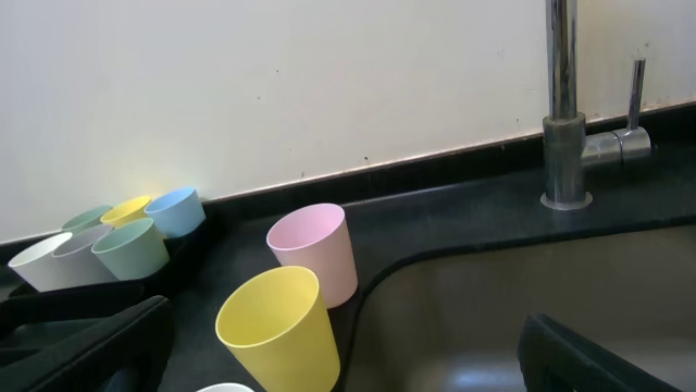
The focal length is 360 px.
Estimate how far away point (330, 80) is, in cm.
46.5
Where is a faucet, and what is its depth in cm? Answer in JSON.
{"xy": [576, 152], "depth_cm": 35.7}
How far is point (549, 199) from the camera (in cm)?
39.7
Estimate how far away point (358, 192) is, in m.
0.517
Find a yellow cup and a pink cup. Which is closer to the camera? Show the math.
Yellow cup: pixel (272, 322), depth ≈ 28.2 cm
Pink cup: pixel (308, 230), depth ≈ 35.9 cm
Depths: 28.2 < 35.9
Closer: yellow cup
